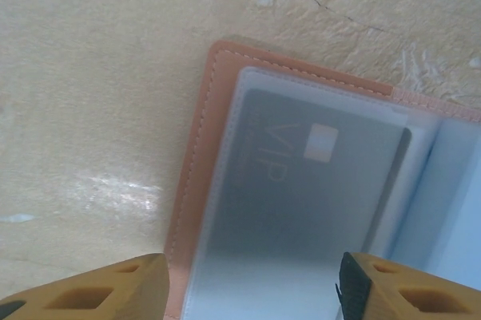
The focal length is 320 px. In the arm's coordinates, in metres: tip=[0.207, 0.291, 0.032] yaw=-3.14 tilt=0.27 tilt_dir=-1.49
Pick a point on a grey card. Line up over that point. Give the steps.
Grey card: at (320, 196)
Where the gripper would land: (257, 244)
Error right in the picture: about 0.020 m
Error up in the picture: about 0.017 m
Picture right, in the arm's axes = (cos(yaw), sin(yaw)) = (cos(-3.14), sin(-3.14)) = (-1.000, -0.002)
Picture up, in the arm's axes = (-sin(yaw), cos(yaw)) = (0.002, -1.000)
Move = error right * picture right + error up * picture up = 0.020 * (-1.000, -0.002) + 0.017 * (0.002, -1.000) = (-0.020, -0.017) m
New position = tip + move = (0.207, 0.291) + (-0.020, -0.017) = (0.187, 0.274) m
Length of the move = sqrt((-0.020)^2 + (-0.017)^2) = 0.026 m
Lined up to begin with (within 0.02 m)? 0.026 >= 0.02, so no
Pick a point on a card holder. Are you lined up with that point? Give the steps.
Card holder: at (196, 172)
Where the gripper would land: (257, 244)
Error right in the picture: about -0.021 m
Error up in the picture: about 0.024 m
Picture right, in the arm's axes = (cos(yaw), sin(yaw)) = (cos(-3.14), sin(-3.14)) = (-1.000, -0.002)
Picture up, in the arm's axes = (-sin(yaw), cos(yaw)) = (0.002, -1.000)
Move = error right * picture right + error up * picture up = -0.021 * (-1.000, -0.002) + 0.024 * (0.002, -1.000) = (0.021, -0.024) m
New position = tip + move = (0.207, 0.291) + (0.021, -0.024) = (0.228, 0.267) m
Length of the move = sqrt(0.021^2 + (-0.024)^2) = 0.032 m
Lined up (within 0.02 m)? 0.032 >= 0.02, so no
